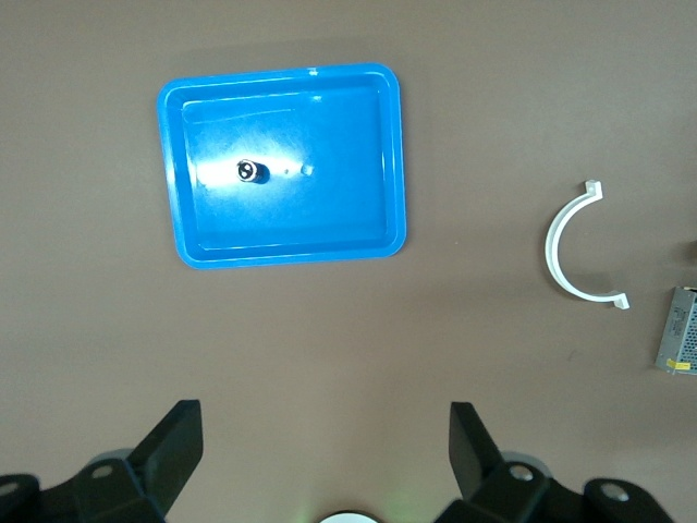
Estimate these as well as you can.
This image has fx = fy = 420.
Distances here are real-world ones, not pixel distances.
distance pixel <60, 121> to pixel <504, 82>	638 mm
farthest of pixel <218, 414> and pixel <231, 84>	pixel <218, 414>
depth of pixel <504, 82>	590 mm
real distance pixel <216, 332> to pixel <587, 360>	586 mm
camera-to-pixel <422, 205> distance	621 mm
